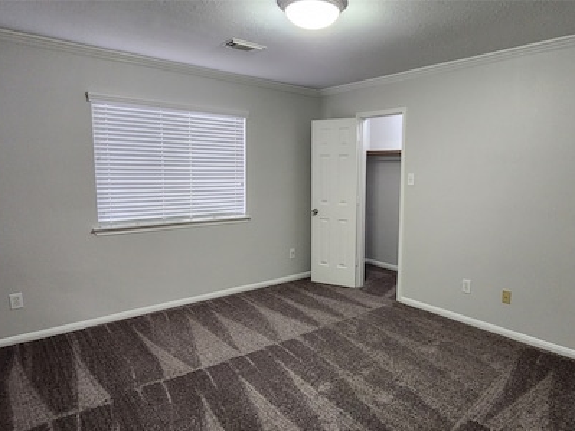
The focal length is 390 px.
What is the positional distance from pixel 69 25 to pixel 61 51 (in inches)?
19.8

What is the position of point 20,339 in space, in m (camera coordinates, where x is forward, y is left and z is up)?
(3.20, 2.02, -0.95)

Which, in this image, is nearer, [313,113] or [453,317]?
[453,317]

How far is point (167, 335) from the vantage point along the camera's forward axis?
3281 mm

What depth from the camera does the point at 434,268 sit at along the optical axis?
357cm

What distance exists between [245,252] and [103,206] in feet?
4.91

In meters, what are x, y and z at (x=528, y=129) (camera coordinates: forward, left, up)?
(2.82, -1.87, 0.67)

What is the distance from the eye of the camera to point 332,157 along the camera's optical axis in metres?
4.40

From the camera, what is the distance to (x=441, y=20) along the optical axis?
2348 millimetres

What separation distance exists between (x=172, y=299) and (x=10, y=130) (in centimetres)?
189

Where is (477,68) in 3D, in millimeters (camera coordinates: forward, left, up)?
(3098, -1604, 1235)

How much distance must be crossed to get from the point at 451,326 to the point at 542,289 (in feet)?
2.67

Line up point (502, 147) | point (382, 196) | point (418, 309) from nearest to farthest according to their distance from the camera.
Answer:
1. point (502, 147)
2. point (418, 309)
3. point (382, 196)

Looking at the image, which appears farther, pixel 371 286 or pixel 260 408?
pixel 371 286

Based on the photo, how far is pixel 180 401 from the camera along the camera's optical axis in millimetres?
2364

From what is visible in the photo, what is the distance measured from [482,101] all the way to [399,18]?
4.04 ft

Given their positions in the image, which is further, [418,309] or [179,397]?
[418,309]

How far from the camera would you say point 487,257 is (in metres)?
3.14

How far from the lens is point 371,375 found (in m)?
2.55

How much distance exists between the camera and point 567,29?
238 centimetres

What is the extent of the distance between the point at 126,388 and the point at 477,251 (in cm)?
284

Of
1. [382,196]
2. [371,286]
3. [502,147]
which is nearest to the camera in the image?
[502,147]

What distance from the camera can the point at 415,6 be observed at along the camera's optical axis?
7.09ft
